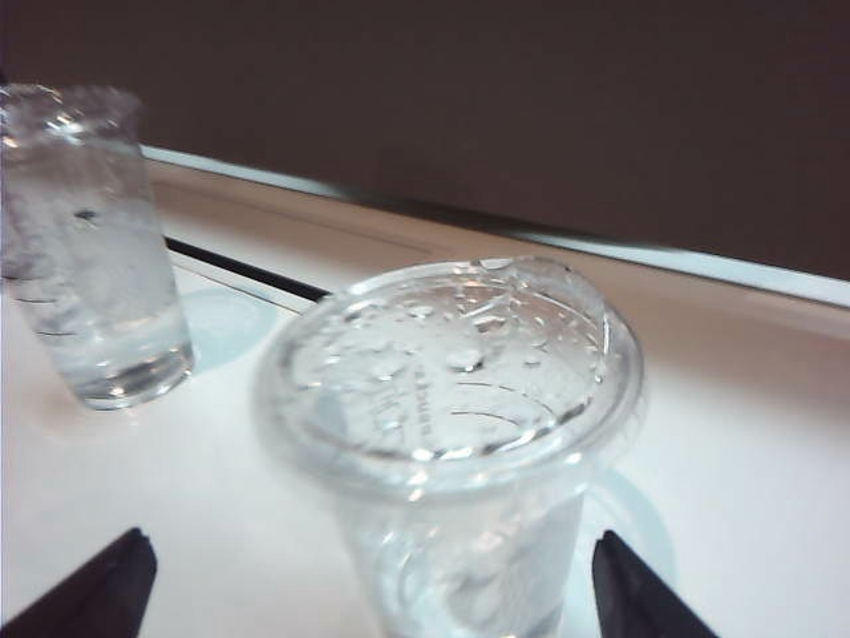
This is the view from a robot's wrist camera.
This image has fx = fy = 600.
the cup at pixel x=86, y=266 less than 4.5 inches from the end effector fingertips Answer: Nope.
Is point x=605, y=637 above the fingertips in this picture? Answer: Nope.
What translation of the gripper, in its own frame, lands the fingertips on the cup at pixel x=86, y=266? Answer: 6.1 inches left, 1.8 inches down, 7.3 inches forward.
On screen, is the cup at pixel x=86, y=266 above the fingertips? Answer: Yep.
